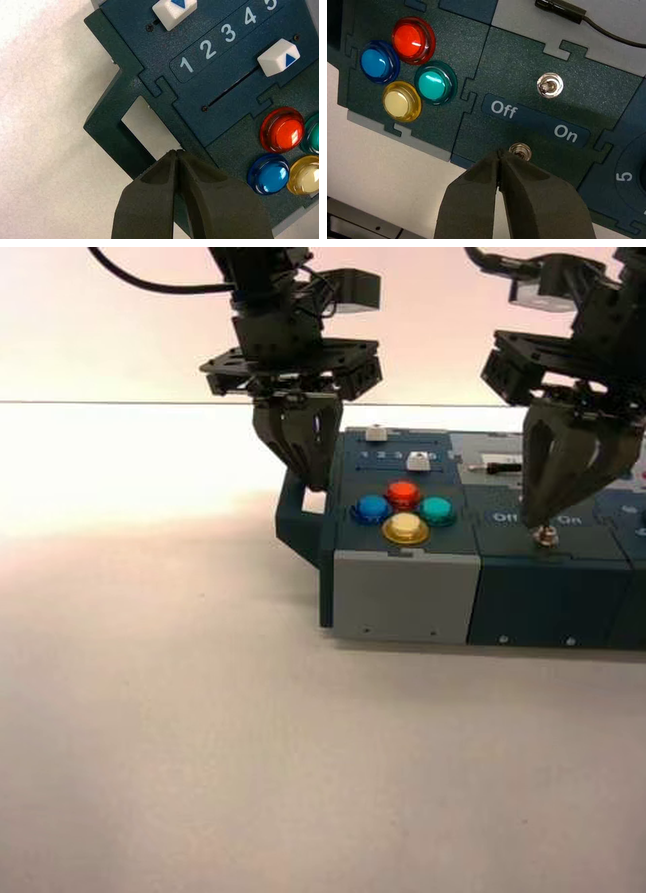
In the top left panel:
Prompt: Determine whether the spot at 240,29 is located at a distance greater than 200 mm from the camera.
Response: Nope.

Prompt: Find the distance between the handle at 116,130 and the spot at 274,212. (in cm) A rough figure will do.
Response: 14 cm.

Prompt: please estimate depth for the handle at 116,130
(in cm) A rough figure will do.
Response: 12 cm.

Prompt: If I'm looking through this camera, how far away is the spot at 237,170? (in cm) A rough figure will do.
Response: 15 cm.

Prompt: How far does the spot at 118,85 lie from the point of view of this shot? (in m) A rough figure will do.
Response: 0.12 m.

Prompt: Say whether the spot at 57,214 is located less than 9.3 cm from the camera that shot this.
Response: Nope.

